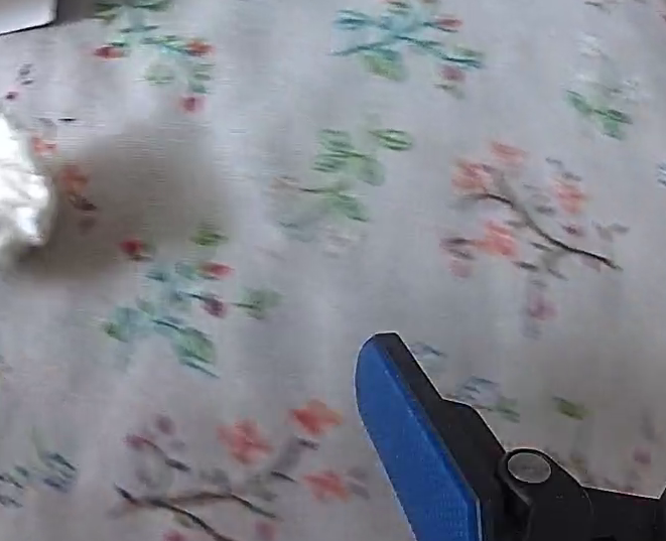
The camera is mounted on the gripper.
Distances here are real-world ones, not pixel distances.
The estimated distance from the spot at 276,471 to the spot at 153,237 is 0.070 meters.
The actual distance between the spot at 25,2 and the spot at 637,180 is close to 0.203 meters.
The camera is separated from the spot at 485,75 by 0.187 meters.
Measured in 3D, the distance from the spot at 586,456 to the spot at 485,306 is 0.053 meters.
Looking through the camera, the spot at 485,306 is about 0.167 meters away.
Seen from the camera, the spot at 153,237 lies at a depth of 0.161 meters.
